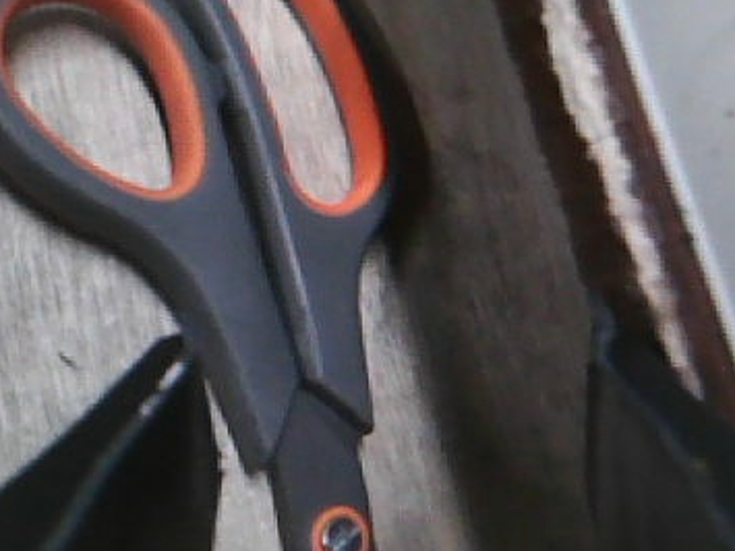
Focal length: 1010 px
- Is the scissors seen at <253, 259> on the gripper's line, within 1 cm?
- no
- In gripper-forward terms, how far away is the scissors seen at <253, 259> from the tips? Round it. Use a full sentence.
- The forward distance from the fingertips along the gripper's axis to the scissors seen at <253, 259> is 2 in.
